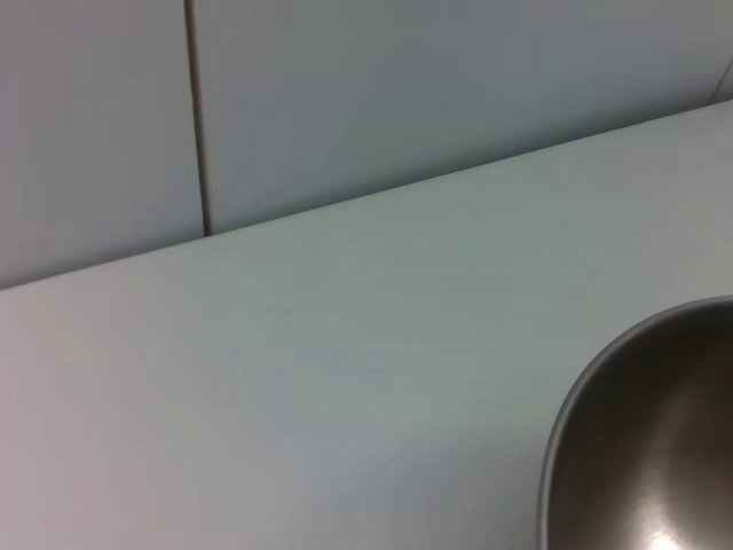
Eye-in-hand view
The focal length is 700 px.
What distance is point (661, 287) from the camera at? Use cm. 37.4
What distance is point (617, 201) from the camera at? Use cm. 42.2
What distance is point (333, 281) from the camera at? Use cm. 35.5
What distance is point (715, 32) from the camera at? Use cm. 46.5
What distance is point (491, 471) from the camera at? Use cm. 28.8
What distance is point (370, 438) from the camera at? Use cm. 29.4
